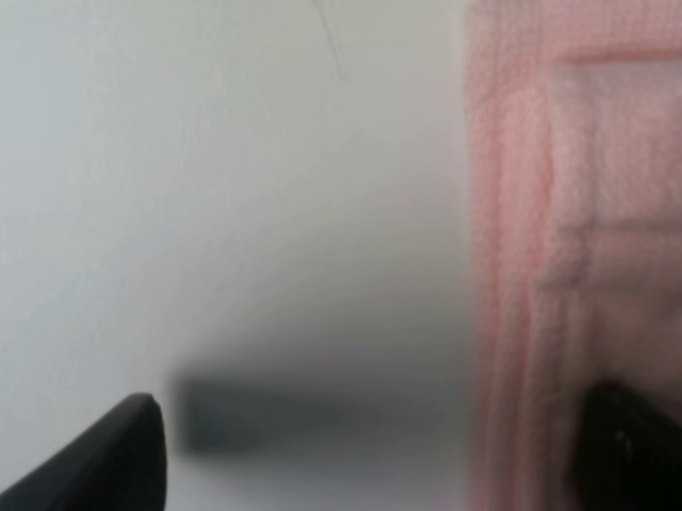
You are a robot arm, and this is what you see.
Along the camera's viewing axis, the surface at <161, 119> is 10.8 centimeters out.
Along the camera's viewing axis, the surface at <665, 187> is 10.4 centimeters out.
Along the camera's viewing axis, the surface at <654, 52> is 10.4 centimeters out.
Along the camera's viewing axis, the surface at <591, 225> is 10.5 centimeters out.
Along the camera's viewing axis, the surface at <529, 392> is 11.4 centimeters out.
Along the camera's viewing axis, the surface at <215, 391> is 12.4 centimeters out.
